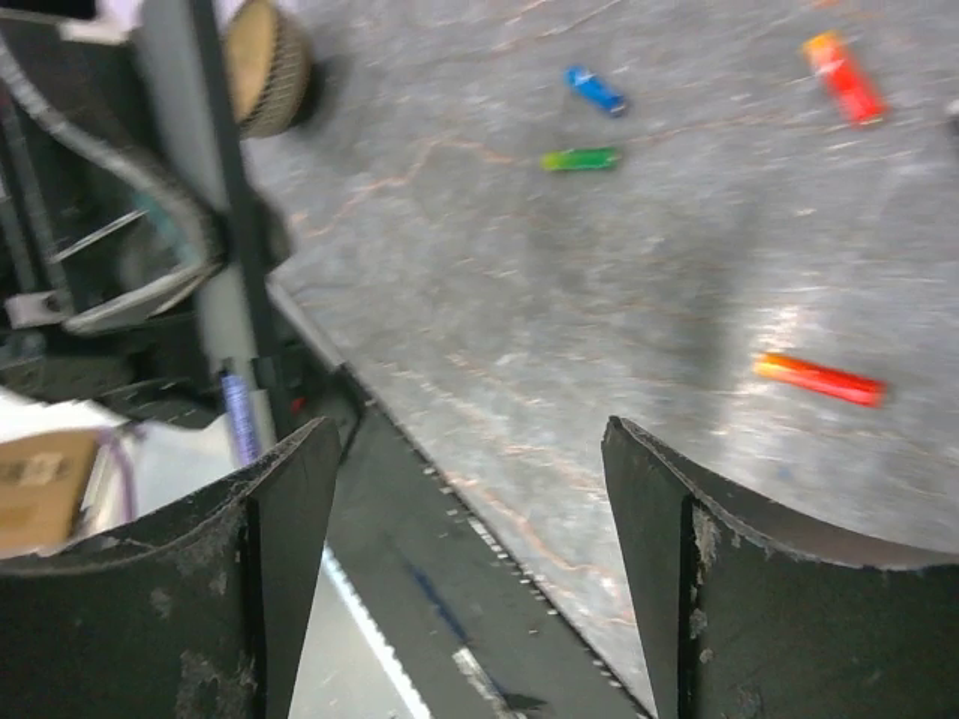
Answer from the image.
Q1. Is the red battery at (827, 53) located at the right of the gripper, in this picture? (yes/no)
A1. yes

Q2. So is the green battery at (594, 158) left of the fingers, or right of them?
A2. right

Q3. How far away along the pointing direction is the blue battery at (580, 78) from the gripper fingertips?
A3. 22.7 cm

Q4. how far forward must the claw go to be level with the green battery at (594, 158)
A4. 18.7 cm

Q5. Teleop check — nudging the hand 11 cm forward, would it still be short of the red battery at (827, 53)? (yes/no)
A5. yes

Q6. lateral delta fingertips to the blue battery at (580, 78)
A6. right: 6.0 cm

